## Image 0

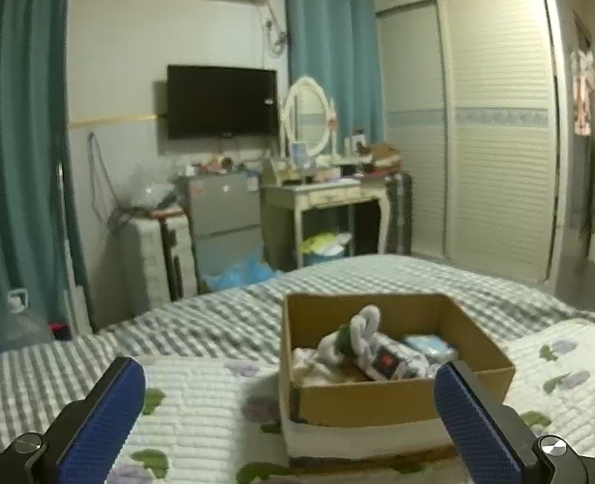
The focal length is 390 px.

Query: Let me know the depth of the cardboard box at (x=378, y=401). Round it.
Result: 1 ft
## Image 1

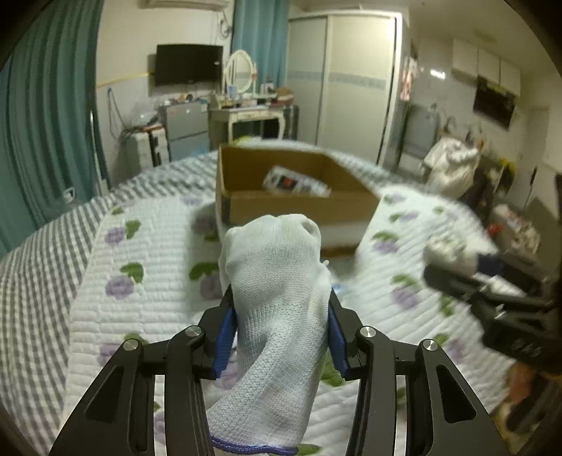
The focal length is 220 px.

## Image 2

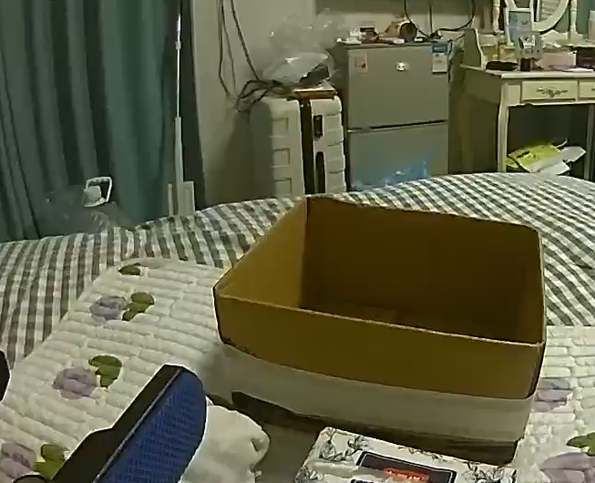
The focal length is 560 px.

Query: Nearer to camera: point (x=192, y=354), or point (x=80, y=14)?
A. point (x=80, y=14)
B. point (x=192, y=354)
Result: B
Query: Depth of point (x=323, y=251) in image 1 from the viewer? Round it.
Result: 1 ft
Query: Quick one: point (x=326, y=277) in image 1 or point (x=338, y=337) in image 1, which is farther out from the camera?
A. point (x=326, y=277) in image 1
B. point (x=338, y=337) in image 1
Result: A
